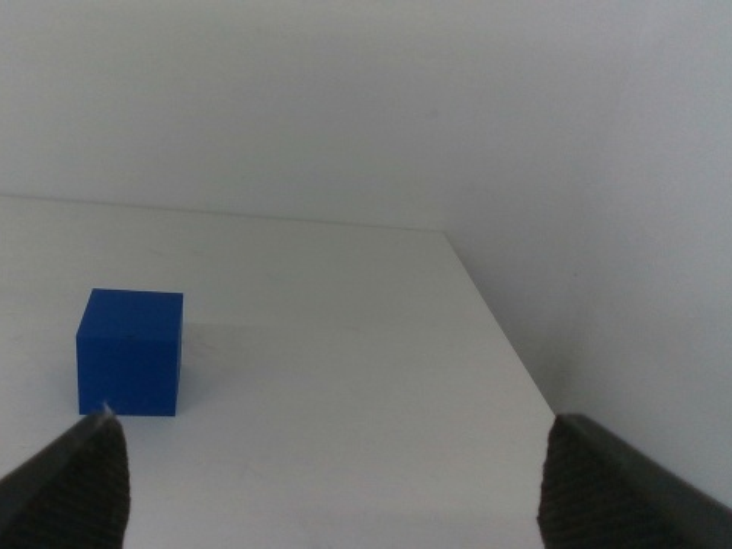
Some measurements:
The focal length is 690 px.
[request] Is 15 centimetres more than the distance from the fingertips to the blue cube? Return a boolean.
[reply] false
